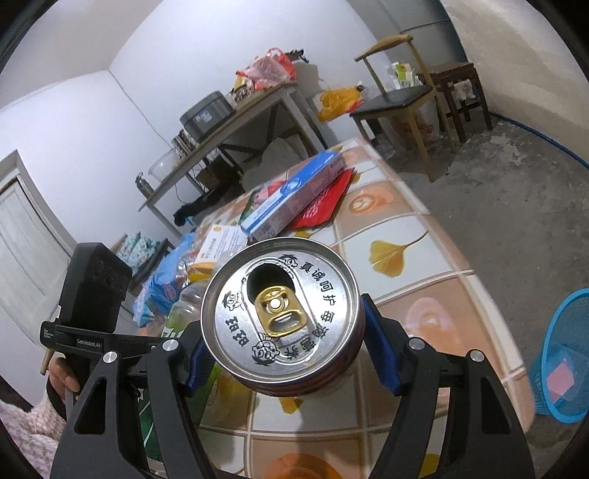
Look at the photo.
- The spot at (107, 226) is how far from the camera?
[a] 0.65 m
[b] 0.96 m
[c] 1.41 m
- c
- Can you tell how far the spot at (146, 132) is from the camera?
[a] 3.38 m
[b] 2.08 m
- b
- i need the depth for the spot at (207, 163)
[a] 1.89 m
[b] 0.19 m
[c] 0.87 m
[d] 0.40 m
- a
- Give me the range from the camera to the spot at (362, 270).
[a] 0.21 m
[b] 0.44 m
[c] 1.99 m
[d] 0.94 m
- a
